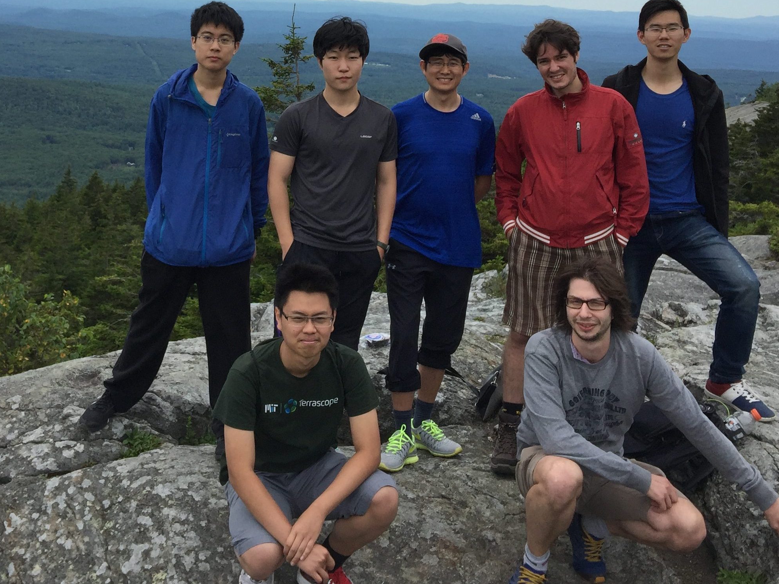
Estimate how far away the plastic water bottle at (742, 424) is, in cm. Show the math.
Edge pixels: (726, 435), (754, 416)
Real size ≈ 25.0 cm
Apparent size = √((754 - 726)² + (435 - 416)²) = 34 px
Focal length ≈ 710 px
Distance = focal length · real size / apparent size = 710 · 25.0 / 34 = 522.1 cm
